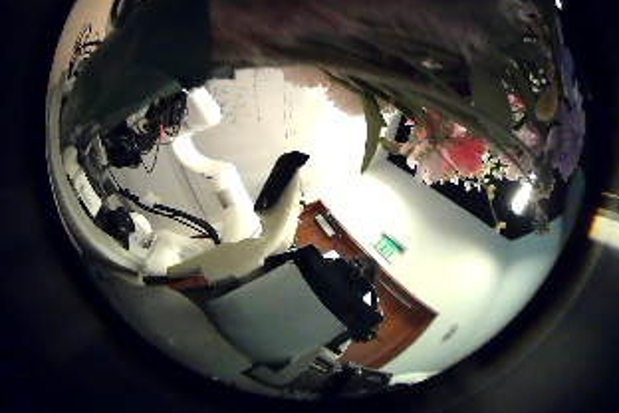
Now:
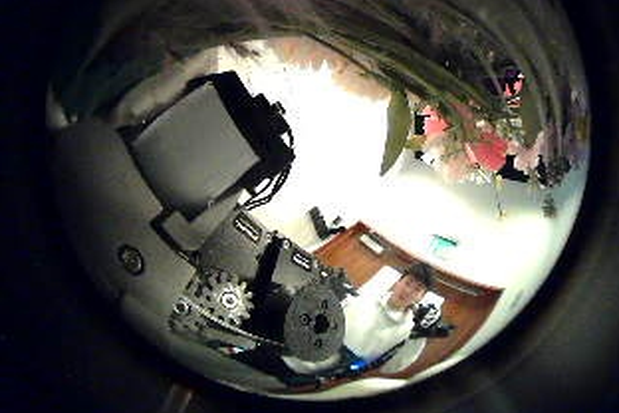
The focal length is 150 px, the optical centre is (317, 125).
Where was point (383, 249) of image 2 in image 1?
[335, 233]
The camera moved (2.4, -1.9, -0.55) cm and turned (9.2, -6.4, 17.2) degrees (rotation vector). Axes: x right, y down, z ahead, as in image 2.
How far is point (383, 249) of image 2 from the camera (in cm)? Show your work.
Same point in image 1: (335, 233)
Lens distortion: too large to triangulate
Depth: about 113.1 cm
